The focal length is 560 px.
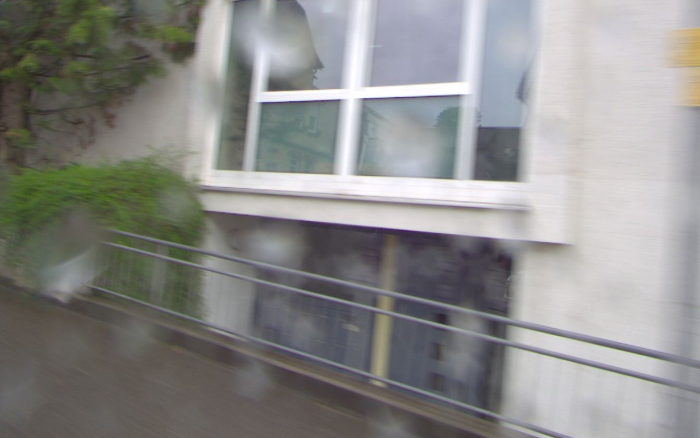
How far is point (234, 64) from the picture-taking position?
25.2 ft

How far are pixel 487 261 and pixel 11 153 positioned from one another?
721 centimetres

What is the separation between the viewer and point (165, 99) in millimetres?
8194

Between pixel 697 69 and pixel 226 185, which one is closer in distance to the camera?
pixel 697 69

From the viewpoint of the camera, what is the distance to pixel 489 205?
18.1 ft

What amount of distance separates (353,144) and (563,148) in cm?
236

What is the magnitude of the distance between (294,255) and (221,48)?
2903mm

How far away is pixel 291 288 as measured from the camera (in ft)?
26.4

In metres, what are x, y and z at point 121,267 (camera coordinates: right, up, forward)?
(-2.48, -0.50, 6.22)

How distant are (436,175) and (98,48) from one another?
4.84m

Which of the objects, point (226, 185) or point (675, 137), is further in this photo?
point (226, 185)

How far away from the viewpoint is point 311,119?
669 cm

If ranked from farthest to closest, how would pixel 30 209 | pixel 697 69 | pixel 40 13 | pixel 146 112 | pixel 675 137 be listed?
1. pixel 146 112
2. pixel 40 13
3. pixel 30 209
4. pixel 675 137
5. pixel 697 69

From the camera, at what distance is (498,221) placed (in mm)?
5384

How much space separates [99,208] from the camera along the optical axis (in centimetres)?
608

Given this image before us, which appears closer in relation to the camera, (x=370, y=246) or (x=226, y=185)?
(x=226, y=185)

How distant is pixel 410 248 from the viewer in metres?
7.10

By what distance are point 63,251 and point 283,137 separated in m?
2.72

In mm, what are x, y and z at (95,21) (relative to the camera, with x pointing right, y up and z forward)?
(-2670, 2001, 5982)

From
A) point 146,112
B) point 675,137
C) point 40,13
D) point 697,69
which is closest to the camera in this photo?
point 697,69

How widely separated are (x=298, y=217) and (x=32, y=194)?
2.92 metres

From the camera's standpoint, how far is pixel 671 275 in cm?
473

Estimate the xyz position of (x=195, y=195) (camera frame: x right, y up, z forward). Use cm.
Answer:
(-203, 30, 751)
